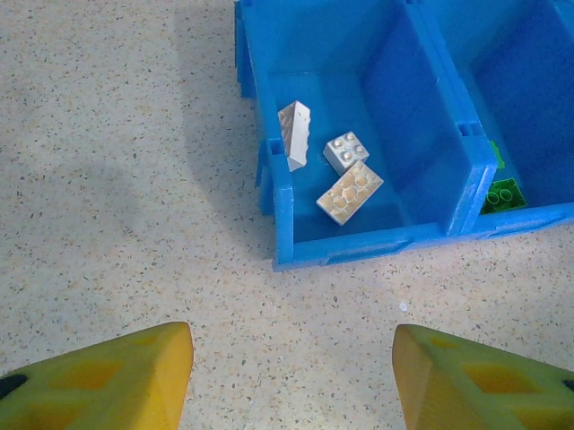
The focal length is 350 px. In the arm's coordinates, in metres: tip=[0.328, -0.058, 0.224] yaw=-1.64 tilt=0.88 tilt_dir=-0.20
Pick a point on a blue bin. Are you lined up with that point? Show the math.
Blue bin: pixel (431, 80)
Where the gripper would land, going straight down: (252, 355)
Error right in the image ≈ 0.128 m
Error up in the image ≈ 0.203 m
Image right, in the arm's axes = (cos(yaw), sin(yaw)) = (cos(-1.64), sin(-1.64)) = (-0.069, -0.998)
Image up, in the arm's axes = (-sin(yaw), cos(yaw)) = (0.998, -0.069)
Move = error right * image right + error up * image up = 0.128 * (-0.069, -0.998) + 0.203 * (0.998, -0.069) = (0.194, -0.142) m
Goal = tip + move = (0.328, -0.058) + (0.194, -0.142) = (0.522, -0.200) m
Distance to move = sqrt(0.194^2 + (-0.142)^2) = 0.240 m
Lined up (within 0.02 m)? 0.240 >= 0.02, so no
